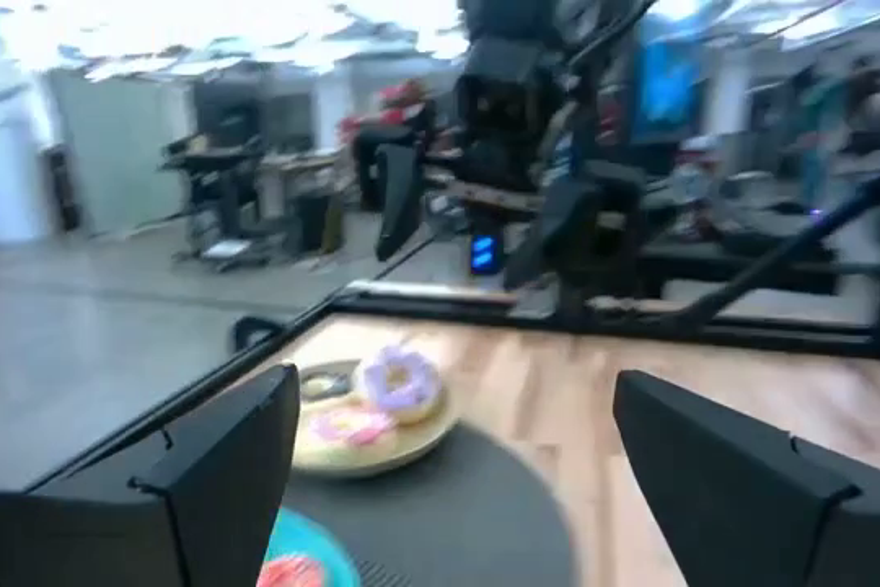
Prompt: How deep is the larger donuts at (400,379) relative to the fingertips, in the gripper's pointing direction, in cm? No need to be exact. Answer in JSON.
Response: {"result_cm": 35}

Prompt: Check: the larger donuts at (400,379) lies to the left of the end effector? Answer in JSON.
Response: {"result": true}

